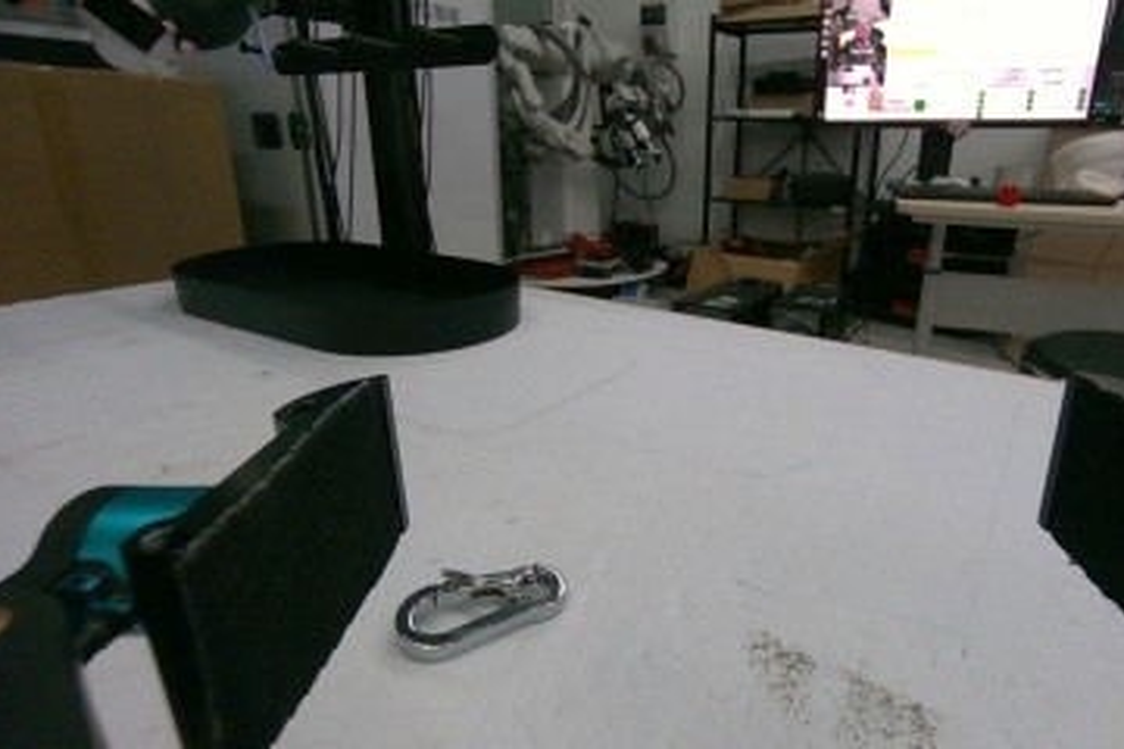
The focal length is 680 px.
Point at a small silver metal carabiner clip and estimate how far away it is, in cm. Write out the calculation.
Position in the image: (526, 588)
Endpoints: (398, 634), (554, 569)
Apparent size = √((554 − 398)² + (634 − 569)²) = 169 px
Real size ≈ 4.6 cm
Depth = focal length × real size / apparent size = 680 × 4.6 / 169 = 18.5 cm
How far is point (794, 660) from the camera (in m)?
0.18
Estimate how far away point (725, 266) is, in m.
2.87
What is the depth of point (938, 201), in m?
1.38
